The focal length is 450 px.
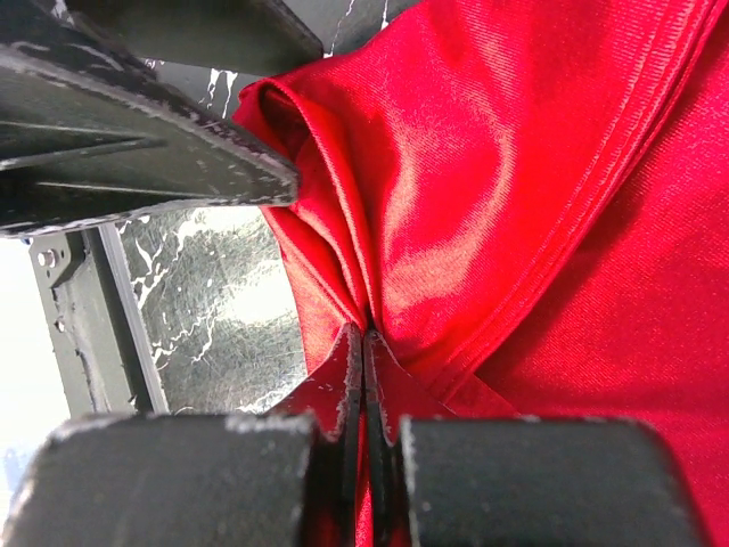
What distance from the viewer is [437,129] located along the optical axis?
12.2cm

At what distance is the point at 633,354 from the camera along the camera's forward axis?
0.10 m

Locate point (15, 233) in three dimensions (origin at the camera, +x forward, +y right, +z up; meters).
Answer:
(0.113, -0.091, 0.012)

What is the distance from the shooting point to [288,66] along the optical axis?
141 millimetres

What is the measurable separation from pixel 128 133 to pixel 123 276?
0.693 feet

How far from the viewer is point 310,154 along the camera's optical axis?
5.56 inches

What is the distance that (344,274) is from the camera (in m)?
0.14

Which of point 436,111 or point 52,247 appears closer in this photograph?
point 436,111

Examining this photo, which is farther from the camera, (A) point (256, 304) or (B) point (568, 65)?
(A) point (256, 304)

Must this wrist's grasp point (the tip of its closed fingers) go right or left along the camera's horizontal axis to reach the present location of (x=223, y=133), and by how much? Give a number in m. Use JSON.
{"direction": "left", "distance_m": 0.032}

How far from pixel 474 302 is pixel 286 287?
0.288 feet

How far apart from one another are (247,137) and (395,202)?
45 mm

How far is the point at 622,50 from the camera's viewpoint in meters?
0.10

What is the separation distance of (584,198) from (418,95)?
5.3 centimetres

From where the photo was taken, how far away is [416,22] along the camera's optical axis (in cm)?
12.1

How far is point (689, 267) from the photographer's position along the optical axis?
96 millimetres

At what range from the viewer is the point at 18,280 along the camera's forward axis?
0.41 metres

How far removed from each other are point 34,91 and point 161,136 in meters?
0.02

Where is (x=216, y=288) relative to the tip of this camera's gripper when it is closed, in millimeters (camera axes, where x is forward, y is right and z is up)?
(65, -71, 14)

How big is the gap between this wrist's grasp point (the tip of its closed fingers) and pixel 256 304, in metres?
0.07

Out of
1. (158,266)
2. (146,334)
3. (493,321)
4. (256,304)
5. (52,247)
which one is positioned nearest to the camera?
(493,321)

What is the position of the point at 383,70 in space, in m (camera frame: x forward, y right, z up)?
(0.127, 0.004, 0.059)

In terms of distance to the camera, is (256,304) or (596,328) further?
(256,304)

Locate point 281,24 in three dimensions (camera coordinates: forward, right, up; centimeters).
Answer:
(12.8, -2.5, 7.4)

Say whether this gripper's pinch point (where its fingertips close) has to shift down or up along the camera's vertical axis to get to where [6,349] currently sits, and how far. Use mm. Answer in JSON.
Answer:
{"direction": "down", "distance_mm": 56}

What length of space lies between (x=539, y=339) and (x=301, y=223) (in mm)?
78

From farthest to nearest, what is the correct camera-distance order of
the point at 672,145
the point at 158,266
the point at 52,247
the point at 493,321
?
the point at 52,247
the point at 158,266
the point at 493,321
the point at 672,145
